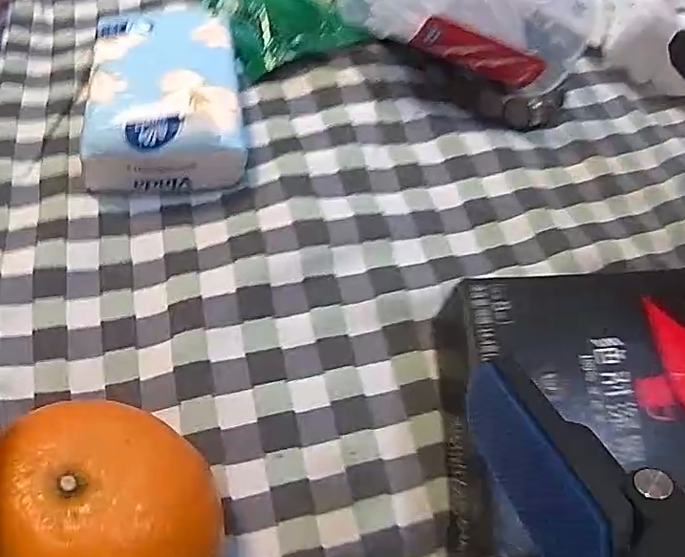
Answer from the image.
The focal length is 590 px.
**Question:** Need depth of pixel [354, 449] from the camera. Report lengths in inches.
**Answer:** 6.0 in

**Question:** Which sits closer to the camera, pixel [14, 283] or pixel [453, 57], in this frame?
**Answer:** Pixel [14, 283]

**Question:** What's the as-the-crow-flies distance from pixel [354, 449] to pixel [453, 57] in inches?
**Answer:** 5.5 in

